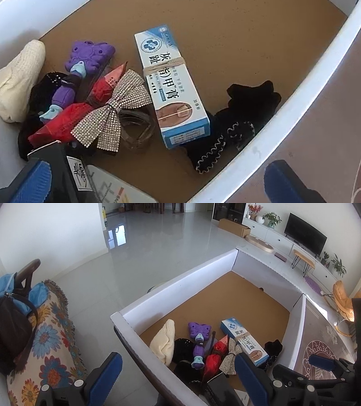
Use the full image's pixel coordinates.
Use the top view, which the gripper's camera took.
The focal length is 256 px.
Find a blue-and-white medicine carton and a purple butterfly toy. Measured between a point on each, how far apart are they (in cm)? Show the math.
Blue-and-white medicine carton: pixel (172, 89), depth: about 22.3 cm
Purple butterfly toy: pixel (85, 60), depth: about 27.6 cm
Offset in the image plane: about 9.8 cm
Depth offset = 27.6 - 22.3 = 5.3 cm
Total distance = sqrt(offset in the image plane^2 + depth offset^2) = sqrt(9.8^2 + 5.3^2) = 11.1 cm
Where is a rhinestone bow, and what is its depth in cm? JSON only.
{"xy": [114, 122], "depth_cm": 21.6}
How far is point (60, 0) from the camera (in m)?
0.306
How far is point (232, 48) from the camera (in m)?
0.280
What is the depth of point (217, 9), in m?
0.307
